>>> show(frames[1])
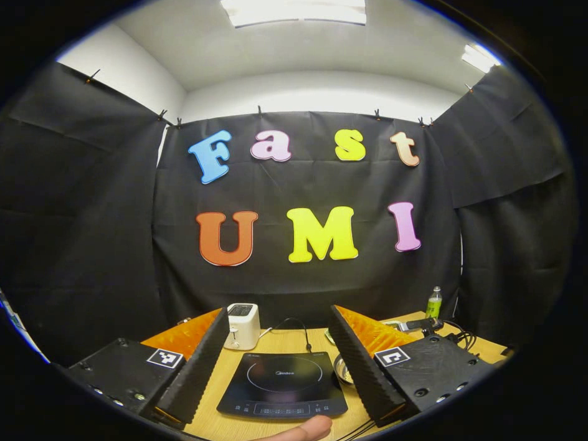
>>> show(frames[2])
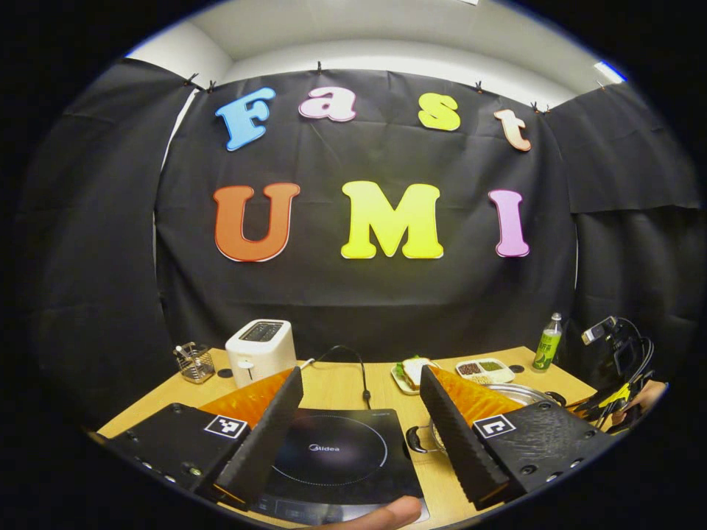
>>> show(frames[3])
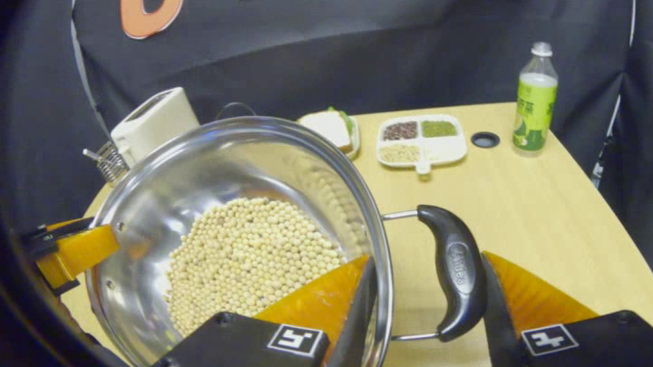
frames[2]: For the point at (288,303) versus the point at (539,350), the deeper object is the point at (288,303).
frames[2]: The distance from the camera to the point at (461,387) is 10.3 centimeters.
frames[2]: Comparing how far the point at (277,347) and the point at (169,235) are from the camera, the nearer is the point at (277,347).
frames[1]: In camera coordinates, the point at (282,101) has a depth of 160.5 centimeters.
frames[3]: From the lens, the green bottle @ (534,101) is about 32.9 centimeters away.
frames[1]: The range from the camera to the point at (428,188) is 99.6 centimeters.
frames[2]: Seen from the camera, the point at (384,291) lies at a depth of 75.5 centimeters.
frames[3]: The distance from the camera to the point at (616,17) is 35.2 centimeters.
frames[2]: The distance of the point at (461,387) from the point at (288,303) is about 69.2 centimeters.
